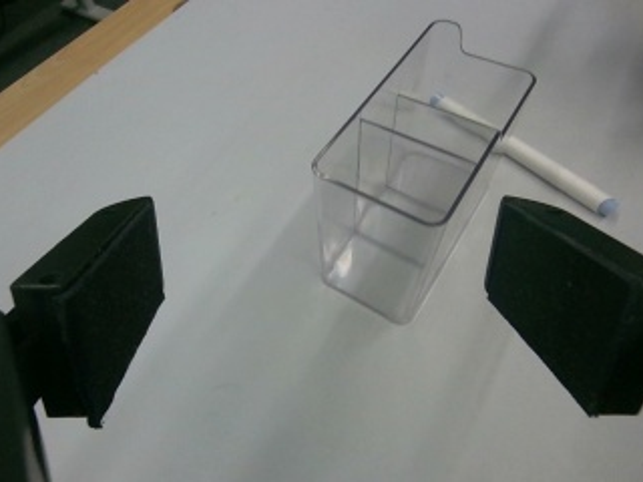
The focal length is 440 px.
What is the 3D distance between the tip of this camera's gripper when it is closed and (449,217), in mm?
77

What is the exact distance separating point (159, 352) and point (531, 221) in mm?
222

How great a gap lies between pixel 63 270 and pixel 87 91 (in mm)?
386

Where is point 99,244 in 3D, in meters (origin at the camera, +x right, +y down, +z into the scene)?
(-0.041, 0.001, 0.078)

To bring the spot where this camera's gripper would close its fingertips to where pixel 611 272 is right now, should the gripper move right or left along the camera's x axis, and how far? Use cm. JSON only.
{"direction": "right", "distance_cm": 4.6}

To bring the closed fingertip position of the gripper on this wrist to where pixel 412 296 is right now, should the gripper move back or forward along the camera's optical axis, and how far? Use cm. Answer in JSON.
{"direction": "forward", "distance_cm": 11.3}

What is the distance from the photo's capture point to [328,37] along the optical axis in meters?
0.41

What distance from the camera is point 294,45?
0.40 meters

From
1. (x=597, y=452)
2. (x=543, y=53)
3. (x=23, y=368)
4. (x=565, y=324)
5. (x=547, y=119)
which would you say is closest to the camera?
(x=23, y=368)

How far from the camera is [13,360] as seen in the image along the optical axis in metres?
0.06

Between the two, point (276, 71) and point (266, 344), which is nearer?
point (266, 344)

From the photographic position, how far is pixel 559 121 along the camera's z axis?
335 millimetres

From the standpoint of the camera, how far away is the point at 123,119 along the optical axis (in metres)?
0.36

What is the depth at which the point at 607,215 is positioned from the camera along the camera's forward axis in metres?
0.29

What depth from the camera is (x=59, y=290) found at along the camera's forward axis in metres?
0.07

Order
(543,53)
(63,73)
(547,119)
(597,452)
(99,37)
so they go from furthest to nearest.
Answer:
(99,37)
(63,73)
(543,53)
(547,119)
(597,452)

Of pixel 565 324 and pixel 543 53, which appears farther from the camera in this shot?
pixel 543 53

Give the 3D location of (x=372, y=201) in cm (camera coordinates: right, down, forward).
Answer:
(2.0, -1.6, 17.7)

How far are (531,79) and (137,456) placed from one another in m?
0.29

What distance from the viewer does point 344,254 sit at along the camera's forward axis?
0.23 metres

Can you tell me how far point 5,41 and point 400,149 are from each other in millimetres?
2068

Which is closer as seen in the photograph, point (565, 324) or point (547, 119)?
point (565, 324)

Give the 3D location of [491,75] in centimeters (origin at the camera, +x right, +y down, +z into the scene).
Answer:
(9.3, -9.1, 24.6)

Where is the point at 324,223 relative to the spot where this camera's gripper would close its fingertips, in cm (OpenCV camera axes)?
(-0.1, -1.0, 10.3)

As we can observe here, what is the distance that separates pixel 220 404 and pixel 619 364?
0.20 m

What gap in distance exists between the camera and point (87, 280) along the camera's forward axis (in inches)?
2.77

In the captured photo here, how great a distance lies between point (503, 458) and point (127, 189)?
29.4 cm
